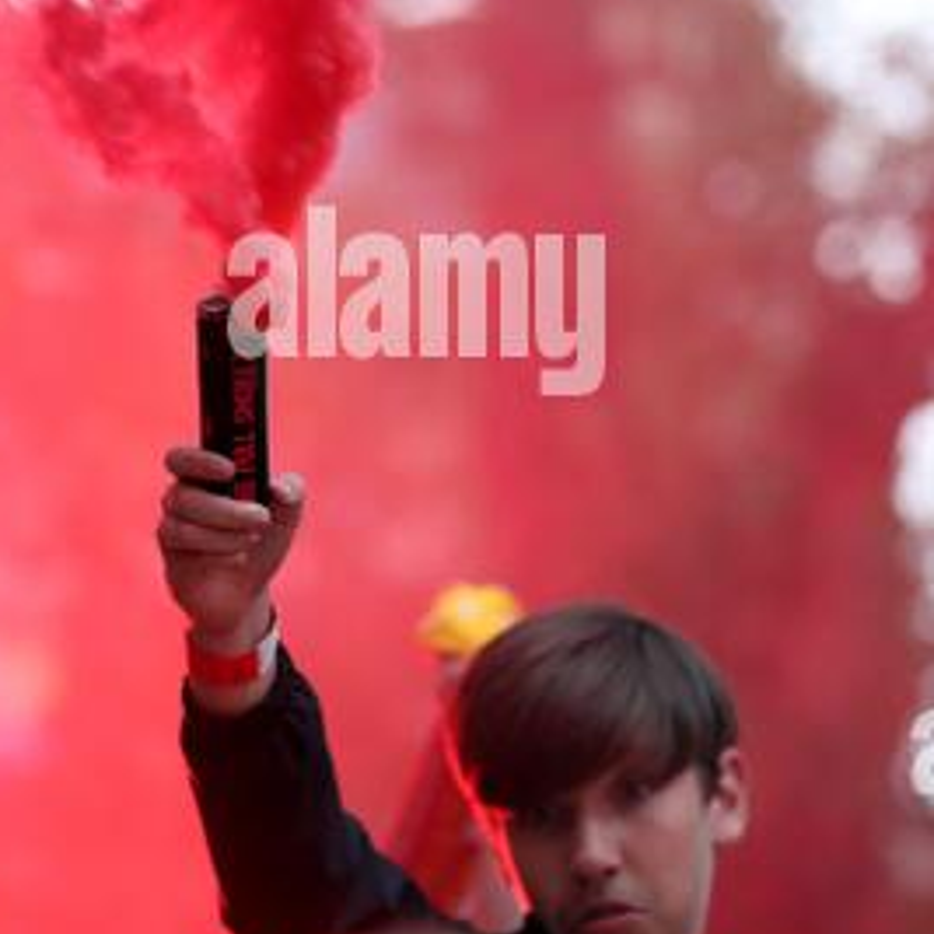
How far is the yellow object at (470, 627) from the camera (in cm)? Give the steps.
Endpoints: (430, 653), (511, 590)
Actual size ≈ 7.9 cm
Size in pixels = √((511 - 430)² + (653 - 590)²) = 103 px
Focal length ≈ 7420 px
Distance = focal length · actual size / size in pixels = 7420 · 7.9 / 103 = 569.1 cm
